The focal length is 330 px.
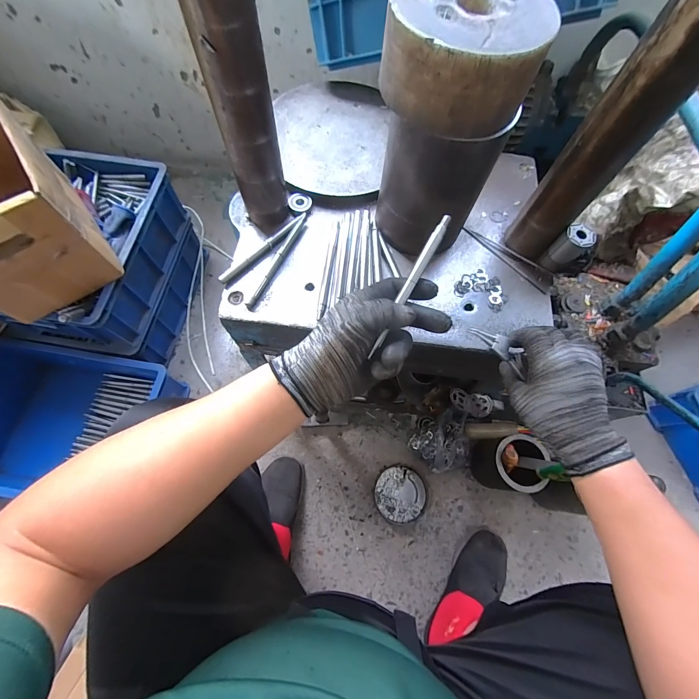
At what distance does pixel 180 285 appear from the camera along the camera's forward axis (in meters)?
0.864

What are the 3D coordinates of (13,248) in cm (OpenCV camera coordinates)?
(-49.2, -14.7, 49.0)

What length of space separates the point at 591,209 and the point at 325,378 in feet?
1.946

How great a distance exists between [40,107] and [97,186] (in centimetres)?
55.6

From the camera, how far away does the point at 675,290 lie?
0.442 metres

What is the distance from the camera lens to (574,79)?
632mm

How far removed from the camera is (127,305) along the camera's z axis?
69.4cm

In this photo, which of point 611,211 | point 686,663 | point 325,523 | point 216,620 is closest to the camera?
point 686,663

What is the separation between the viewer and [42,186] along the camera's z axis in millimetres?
470

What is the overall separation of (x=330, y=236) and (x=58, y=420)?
853 millimetres

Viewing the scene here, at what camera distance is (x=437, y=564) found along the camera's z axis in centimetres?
73.8

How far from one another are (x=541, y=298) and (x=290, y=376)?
39.0 cm

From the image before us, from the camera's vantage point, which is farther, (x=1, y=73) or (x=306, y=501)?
(x=1, y=73)

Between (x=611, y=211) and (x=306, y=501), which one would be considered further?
(x=306, y=501)

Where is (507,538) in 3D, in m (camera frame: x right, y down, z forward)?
(0.361, 0.433, 0.767)

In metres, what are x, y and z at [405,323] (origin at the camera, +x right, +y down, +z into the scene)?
(0.051, -0.024, 0.307)

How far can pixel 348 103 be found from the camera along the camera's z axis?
1.900 feet

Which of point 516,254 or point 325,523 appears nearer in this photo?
point 516,254

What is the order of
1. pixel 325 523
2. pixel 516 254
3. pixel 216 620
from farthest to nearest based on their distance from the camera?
1. pixel 325 523
2. pixel 516 254
3. pixel 216 620

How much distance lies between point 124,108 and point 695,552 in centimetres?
145.2

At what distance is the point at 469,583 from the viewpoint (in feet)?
2.195

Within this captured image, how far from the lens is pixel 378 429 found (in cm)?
83.3

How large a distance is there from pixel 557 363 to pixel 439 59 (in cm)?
29.8
